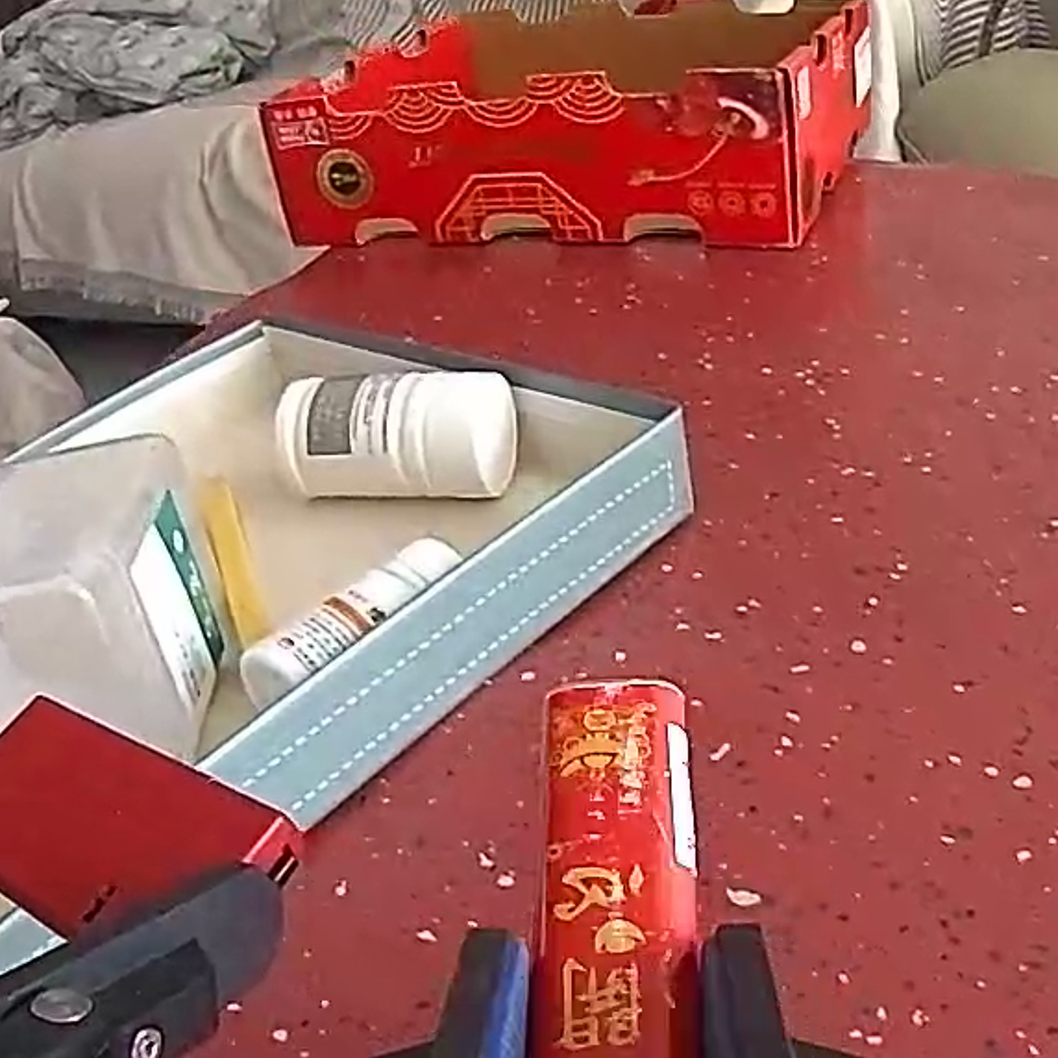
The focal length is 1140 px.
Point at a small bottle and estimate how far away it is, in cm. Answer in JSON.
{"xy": [302, 650], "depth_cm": 25.2}
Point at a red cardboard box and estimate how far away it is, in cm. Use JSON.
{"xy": [600, 124], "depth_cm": 50.0}
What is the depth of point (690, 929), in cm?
12.5
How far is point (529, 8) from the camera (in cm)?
162.1
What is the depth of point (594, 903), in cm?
12.6
